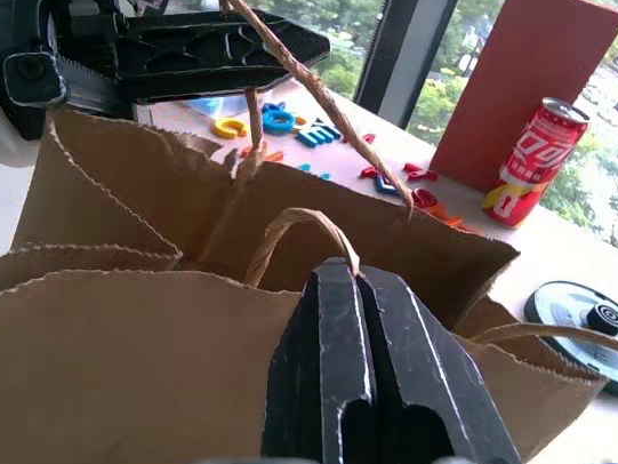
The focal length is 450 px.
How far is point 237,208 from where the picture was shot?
17.2 centimetres

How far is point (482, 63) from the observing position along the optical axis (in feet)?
1.803

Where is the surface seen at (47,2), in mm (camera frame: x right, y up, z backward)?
(-80, 70, -135)

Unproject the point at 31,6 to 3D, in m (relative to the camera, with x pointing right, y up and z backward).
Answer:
(-0.083, 0.067, -0.132)

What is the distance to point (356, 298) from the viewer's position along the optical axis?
2.97 inches

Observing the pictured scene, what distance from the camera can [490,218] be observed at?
1.891 ft

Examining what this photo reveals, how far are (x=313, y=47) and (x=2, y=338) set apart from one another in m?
0.135

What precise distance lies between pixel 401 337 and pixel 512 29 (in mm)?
568

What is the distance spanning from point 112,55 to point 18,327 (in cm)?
9.3

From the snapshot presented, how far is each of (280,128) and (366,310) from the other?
57.0cm

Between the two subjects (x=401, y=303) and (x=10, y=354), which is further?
(x=10, y=354)

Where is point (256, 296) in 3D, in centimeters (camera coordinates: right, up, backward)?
(-1.3, -1.6, -11.2)

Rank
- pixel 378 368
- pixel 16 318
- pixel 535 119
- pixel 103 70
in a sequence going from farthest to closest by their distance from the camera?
pixel 535 119 → pixel 103 70 → pixel 16 318 → pixel 378 368

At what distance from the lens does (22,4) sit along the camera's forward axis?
0.432 ft

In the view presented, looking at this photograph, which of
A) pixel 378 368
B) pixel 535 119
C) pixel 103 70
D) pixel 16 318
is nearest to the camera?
pixel 378 368

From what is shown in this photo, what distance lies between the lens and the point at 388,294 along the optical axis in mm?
78

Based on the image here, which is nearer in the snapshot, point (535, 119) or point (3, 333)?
point (3, 333)

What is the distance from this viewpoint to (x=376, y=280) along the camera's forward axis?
0.083 m

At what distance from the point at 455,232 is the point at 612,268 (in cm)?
47.8

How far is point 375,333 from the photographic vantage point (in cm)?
7.0

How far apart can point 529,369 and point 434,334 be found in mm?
98

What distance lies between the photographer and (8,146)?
6.10 inches

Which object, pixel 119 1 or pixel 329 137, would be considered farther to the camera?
pixel 329 137
